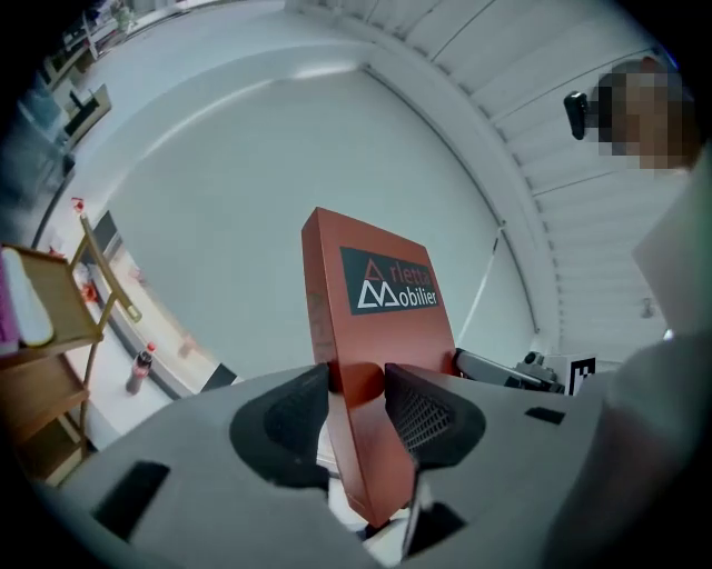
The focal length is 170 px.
Determine the distance from the spot at pixel [362, 212] to the spot at pixel [401, 155].
Options: 239 mm | 471 mm
-> 471 mm
Find the real distance, not the image one, between the spot at pixel [371, 145] and the spot at pixel [344, 339].
Options: 490 mm | 918 mm | 1720 mm | 3223 mm
-> 918 mm
what is distance of the spot at pixel [261, 187] to the camera
Options: 242 mm | 710 mm | 496 mm | 346 mm
-> 496 mm
Depth reading at the spot at pixel [371, 145]?
Options: 679 mm | 1490 mm
-> 679 mm
